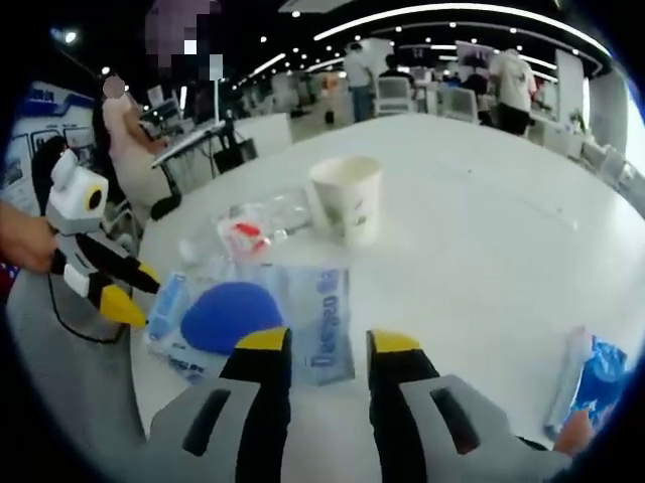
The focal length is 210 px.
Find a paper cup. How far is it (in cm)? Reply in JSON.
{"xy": [359, 181], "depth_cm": 18.3}
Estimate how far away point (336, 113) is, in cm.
438.7
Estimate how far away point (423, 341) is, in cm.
13.5
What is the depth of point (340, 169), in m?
0.224
